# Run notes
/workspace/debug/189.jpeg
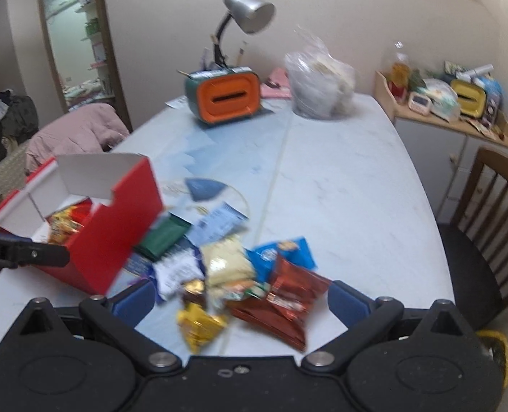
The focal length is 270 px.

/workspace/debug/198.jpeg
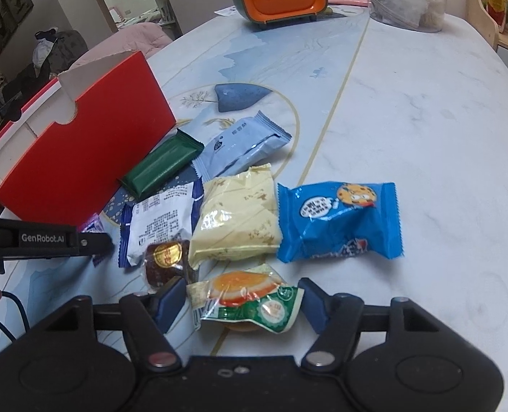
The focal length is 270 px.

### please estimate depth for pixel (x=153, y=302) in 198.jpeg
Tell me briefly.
Its depth is about 9.5 cm.

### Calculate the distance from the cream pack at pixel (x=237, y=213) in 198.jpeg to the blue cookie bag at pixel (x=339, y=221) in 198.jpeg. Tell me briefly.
Estimated: 6.4 cm.

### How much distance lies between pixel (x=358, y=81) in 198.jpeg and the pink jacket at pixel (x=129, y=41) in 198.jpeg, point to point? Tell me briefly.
approx 101.7 cm

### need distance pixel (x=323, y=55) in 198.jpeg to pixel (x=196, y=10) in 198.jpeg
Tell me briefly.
The distance is about 99.2 cm.

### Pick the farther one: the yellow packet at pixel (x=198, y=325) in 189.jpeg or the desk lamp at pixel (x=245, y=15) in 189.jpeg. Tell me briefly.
I think the desk lamp.

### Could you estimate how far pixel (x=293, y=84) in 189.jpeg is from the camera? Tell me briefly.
I'd estimate 72.4 cm.

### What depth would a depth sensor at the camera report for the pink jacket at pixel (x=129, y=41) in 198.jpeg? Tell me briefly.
Estimated at 87.6 cm.

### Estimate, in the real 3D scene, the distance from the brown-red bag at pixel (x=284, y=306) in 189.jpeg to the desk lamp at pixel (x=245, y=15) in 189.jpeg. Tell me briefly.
About 81.6 cm.

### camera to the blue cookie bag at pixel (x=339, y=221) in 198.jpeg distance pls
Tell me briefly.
About 15.1 cm from the camera.

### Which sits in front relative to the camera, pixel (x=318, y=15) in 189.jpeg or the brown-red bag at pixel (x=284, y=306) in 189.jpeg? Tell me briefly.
The brown-red bag at pixel (x=284, y=306) in 189.jpeg.

